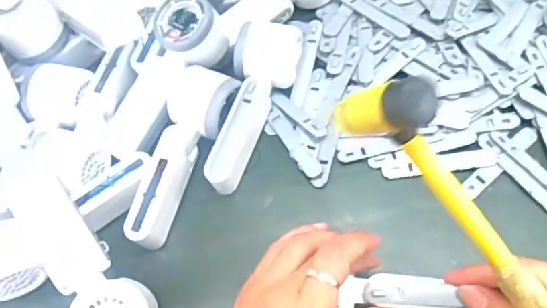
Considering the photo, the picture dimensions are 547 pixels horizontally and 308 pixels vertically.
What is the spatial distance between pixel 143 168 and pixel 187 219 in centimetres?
5.9

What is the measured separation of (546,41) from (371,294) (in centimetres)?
30.0

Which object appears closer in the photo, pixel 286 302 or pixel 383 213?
pixel 286 302

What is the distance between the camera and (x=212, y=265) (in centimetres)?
42.8

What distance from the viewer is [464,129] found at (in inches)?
16.72

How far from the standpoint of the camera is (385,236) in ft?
1.36

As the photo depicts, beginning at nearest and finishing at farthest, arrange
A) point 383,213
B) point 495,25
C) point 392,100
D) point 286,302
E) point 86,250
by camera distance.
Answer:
point 392,100 < point 286,302 < point 86,250 < point 383,213 < point 495,25

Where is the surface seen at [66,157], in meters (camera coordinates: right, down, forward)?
(-0.183, 0.003, 0.428)

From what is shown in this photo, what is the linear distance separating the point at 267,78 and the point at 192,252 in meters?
0.17

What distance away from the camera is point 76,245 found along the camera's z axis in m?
0.38

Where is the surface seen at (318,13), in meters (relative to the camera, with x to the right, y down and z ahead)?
(0.047, -0.147, 0.505)

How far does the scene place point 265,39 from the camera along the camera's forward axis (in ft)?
1.51

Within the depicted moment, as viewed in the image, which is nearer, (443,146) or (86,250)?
(86,250)

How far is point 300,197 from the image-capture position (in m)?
0.43

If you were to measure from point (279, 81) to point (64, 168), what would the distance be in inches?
8.23

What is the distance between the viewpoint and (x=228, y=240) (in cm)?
43.3

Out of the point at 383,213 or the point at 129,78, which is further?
the point at 129,78

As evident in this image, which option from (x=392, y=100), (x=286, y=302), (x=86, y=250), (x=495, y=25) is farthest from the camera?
(x=495, y=25)

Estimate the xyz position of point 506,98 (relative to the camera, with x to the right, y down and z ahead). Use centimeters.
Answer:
(20.8, -4.9, 43.2)

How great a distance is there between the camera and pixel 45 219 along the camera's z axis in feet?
1.30

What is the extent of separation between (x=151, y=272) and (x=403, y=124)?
26.9cm

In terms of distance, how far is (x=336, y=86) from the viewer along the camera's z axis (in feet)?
1.50

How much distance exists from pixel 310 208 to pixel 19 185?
0.25 metres
